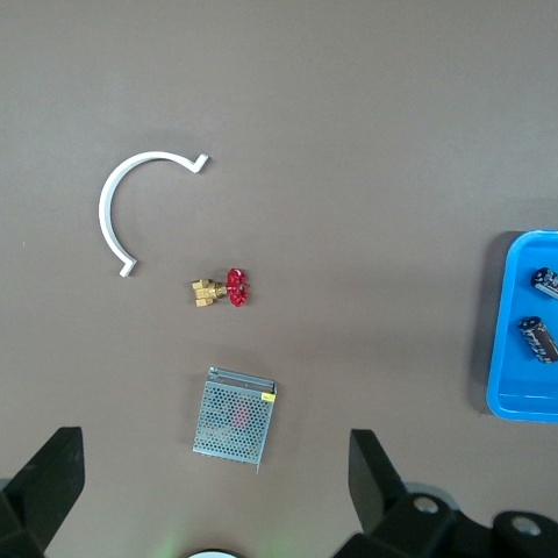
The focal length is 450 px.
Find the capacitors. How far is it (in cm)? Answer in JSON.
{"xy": [541, 340], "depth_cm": 60.4}
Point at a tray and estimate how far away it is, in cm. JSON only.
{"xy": [514, 349], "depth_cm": 63.3}
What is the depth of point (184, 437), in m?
0.679
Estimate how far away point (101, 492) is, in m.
0.700
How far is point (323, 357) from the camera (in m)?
0.650
